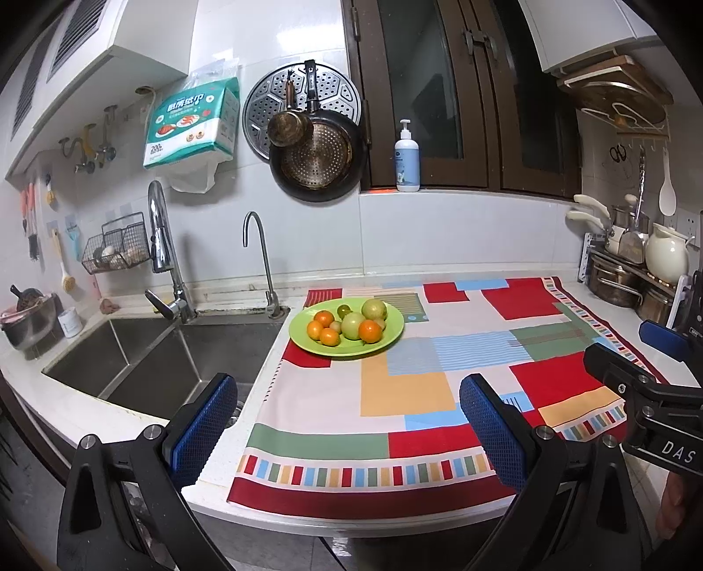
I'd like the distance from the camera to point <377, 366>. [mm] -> 409 millimeters
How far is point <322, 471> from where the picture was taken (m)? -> 0.245 meters
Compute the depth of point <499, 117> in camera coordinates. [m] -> 0.542 meters
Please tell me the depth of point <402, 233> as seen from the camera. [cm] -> 64.1 centimeters
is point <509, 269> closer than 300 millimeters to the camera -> No
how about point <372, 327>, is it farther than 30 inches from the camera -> No
